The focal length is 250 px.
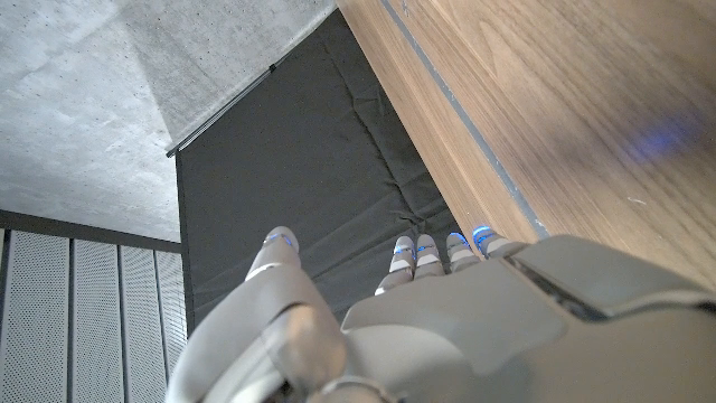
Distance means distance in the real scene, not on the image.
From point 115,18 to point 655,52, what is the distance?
1136 millimetres

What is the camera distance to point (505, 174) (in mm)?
245

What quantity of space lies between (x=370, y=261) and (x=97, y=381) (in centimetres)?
142.4

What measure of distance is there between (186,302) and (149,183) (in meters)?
0.77

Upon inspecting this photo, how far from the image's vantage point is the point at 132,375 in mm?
1245

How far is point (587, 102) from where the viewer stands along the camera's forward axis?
0.13 metres

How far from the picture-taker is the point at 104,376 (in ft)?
3.76

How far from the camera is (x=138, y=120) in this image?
38.65 inches

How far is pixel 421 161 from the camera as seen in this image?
0.65 m

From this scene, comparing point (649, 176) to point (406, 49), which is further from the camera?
point (406, 49)

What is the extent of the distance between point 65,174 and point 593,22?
165.7 centimetres

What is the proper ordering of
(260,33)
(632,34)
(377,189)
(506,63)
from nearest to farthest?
(632,34), (506,63), (377,189), (260,33)

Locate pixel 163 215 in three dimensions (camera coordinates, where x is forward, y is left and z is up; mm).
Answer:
(1500, 1182, -8)

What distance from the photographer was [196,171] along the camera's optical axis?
1.00 meters

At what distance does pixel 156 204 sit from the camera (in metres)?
1.40

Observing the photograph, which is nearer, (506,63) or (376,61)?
(506,63)

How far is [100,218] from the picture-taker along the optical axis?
1.34 metres

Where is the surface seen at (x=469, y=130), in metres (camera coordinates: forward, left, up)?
(0.278, -0.124, 0.086)

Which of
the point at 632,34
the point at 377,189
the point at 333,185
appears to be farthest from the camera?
the point at 333,185

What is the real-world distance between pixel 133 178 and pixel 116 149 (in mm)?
194

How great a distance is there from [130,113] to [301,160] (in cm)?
73.2

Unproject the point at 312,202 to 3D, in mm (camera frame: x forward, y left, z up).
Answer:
(753, 141, 33)
